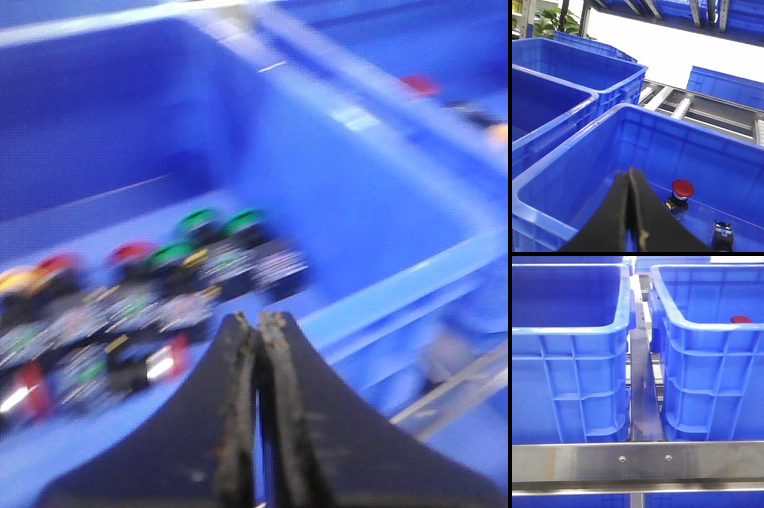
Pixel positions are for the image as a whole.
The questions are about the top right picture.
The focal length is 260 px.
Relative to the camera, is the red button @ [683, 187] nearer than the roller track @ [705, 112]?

Yes.

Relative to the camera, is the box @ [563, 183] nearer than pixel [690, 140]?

Yes.

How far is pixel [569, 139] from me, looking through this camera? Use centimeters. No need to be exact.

From where the picture was taken, pixel [569, 139] is about 35cm away.

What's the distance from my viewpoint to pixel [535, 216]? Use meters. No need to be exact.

The camera sees pixel [535, 216] at a depth of 0.24m.

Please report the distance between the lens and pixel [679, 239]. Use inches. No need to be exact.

In this image, the depth of pixel [679, 239] is roughly 3in.

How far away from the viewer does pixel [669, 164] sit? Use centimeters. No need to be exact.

Along the camera's viewing axis, pixel [669, 164] is 50cm out.

